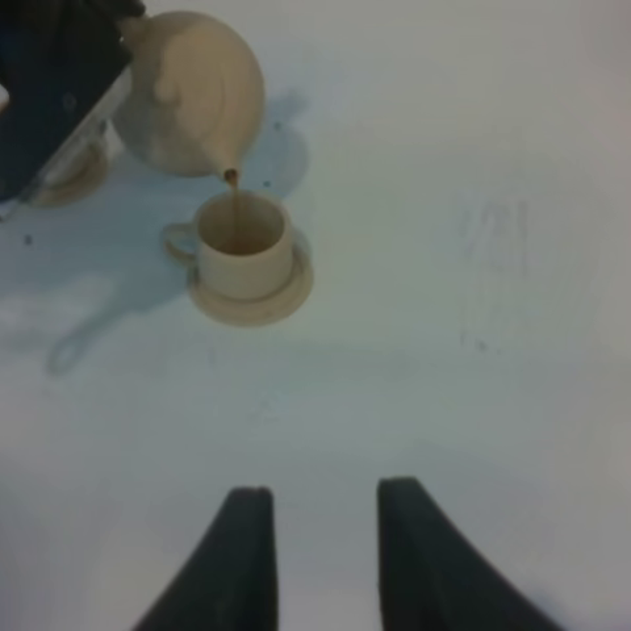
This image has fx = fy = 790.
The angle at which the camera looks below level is 50°.
